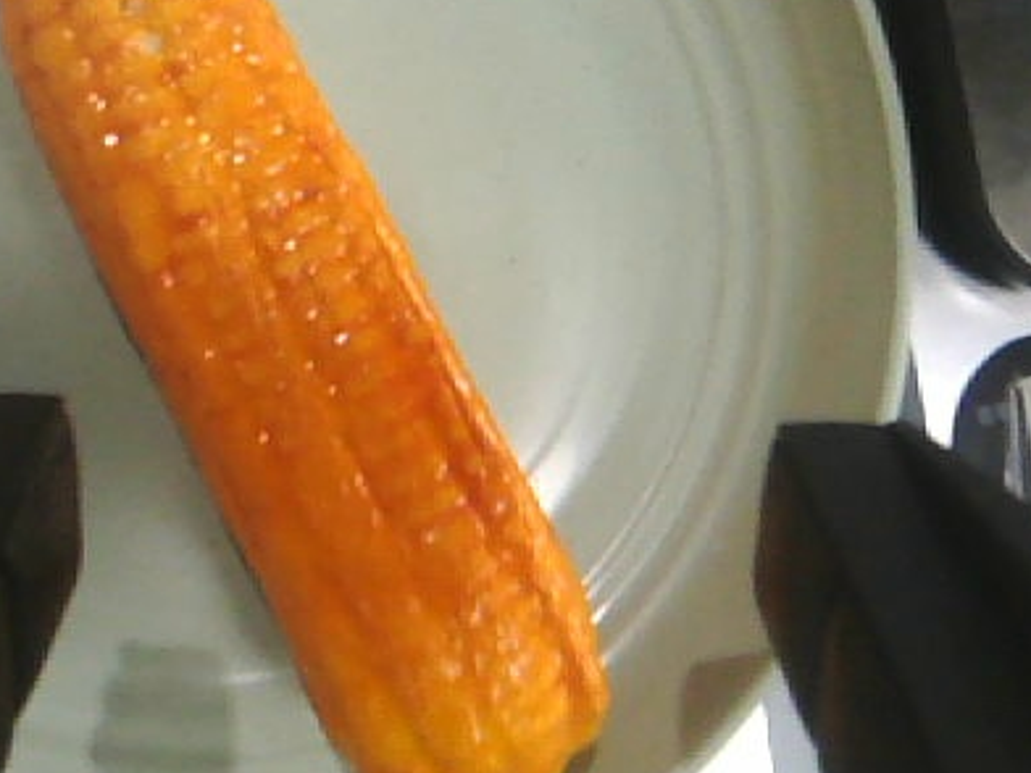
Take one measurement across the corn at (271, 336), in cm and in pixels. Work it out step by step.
True span ≈ 3.6 cm
Opposite edges: (163, 390), (414, 267)
Span in pixels = √((414 - 163)² + (390 - 267)²) = 280 px
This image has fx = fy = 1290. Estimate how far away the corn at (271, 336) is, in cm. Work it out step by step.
Depth = focal length · true span / span in pixels = 1290 · 3.6 / 280 = 16.6 cm
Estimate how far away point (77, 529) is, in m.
0.109
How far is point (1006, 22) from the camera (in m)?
0.198
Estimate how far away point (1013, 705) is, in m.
0.077
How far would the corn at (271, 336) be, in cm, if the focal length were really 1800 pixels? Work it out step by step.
Depth = focal length · true span / span in pixels = 1800 · 3.6 / 280 = 23.1 cm
